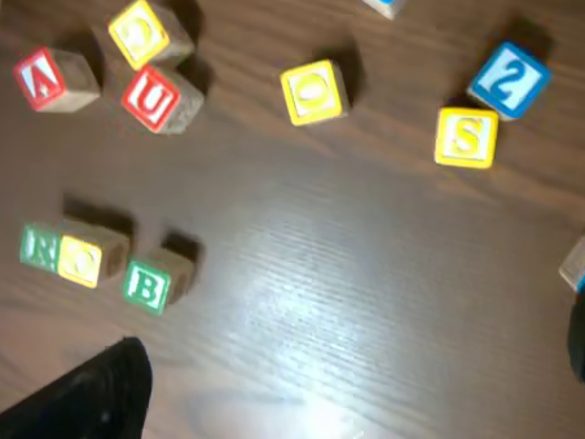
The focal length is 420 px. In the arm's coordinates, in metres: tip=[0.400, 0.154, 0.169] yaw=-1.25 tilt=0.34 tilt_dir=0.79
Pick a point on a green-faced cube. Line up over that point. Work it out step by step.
Green-faced cube: at (40, 237)
Going straight down, the gripper lands at: (394, 223)
Gap right in the image ≈ -0.235 m
Gap up in the image ≈ -0.012 m
Image right, in the arm's axes = (cos(yaw), sin(yaw)) = (cos(-1.25), sin(-1.25)) = (0.315, -0.949)
Image up, in the arm's axes = (-sin(yaw), cos(yaw)) = (0.949, 0.315)
Move = gap right × image right + gap up × image up = -0.235 × (0.315, -0.949) + (-0.012) × (0.949, 0.315) = (-0.085, 0.219) m
Target = tip + move = (0.400, 0.154) + (-0.085, 0.219) = (0.315, 0.373) m
Distance to move = √((-0.085)² + 0.219²) = 0.235 m
Already lined up (within 0.02 m)? 0.235 ≥ 0.02, so no
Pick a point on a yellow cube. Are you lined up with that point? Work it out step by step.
Yellow cube: at (466, 126)
Going straight down, the gripper lands at: (394, 223)
Gap right in the image ≈ 0.040 m
Gap up in the image ≈ 0.059 m
Image right, in the arm's axes = (cos(yaw), sin(yaw)) = (cos(-1.25), sin(-1.25)) = (0.315, -0.949)
Image up, in the arm's axes = (-sin(yaw), cos(yaw)) = (0.949, 0.315)
Move = gap right × image right + gap up × image up = 0.040 × (0.315, -0.949) + 0.059 × (0.949, 0.315) = (0.069, -0.019) m
Target = tip + move = (0.400, 0.154) + (0.069, -0.019) = (0.469, 0.135) m
Distance to move = √(0.069² + (-0.019)²) = 0.072 m
Lined up (within 0.02 m)? 0.072 ≥ 0.02, so no
